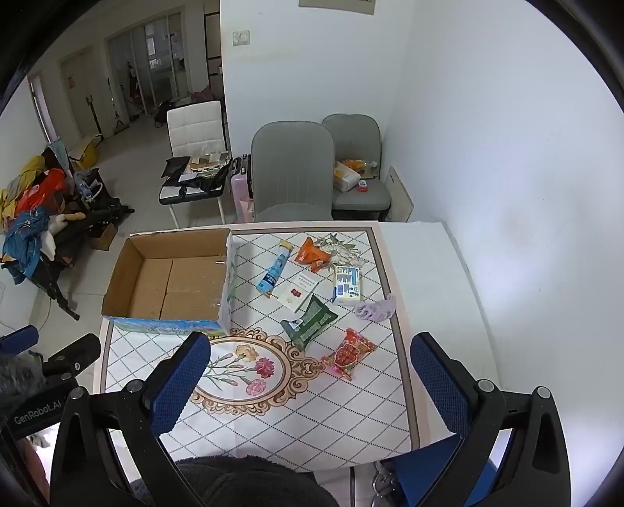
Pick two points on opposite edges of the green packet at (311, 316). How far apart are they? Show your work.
Real span ≈ 12.2 cm
Opposite edges: (289, 338), (324, 304)
Span in the image = √((324 - 289)² + (338 - 304)²) = 49 px
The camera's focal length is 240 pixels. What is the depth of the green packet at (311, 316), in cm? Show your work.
Depth = focal length · real span / span in the image = 240 · 12.2 / 49 = 59.8 cm
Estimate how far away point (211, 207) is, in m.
1.80
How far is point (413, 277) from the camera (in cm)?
67.9
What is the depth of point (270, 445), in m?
0.41
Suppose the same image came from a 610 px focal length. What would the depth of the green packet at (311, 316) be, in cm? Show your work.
Depth = focal length · real span / span in the image = 610 · 12.2 / 49 = 151.9 cm
